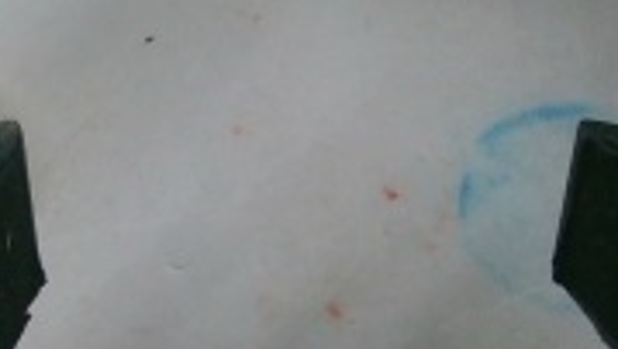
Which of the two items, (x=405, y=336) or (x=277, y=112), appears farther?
(x=277, y=112)

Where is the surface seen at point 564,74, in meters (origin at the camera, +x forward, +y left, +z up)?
(0.173, -0.057, 0.022)

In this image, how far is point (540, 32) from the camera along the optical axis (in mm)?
181

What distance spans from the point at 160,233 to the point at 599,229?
98mm

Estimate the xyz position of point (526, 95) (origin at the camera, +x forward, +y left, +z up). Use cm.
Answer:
(17.2, -4.8, 1.7)

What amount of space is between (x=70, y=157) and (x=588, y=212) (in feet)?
0.417

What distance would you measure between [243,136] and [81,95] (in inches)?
1.94

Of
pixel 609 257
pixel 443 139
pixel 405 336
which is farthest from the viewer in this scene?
pixel 443 139

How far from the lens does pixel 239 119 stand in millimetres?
181

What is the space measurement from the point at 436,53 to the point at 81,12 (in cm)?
10.3

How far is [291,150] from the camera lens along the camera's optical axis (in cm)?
17.4

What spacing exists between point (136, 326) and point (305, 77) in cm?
7.3

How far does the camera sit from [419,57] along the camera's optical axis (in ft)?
0.601

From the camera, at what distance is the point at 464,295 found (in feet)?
0.481

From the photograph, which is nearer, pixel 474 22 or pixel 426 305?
pixel 426 305

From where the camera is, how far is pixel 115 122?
18.7 cm

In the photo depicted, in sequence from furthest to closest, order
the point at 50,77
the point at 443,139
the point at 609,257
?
the point at 50,77 > the point at 443,139 > the point at 609,257

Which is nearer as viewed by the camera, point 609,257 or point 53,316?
point 609,257

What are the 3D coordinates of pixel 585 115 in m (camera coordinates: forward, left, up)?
(0.166, -0.059, 0.012)

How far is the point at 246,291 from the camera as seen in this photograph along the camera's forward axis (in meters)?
0.154

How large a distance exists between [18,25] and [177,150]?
0.075 meters

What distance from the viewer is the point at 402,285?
150 millimetres

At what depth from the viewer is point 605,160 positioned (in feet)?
0.316
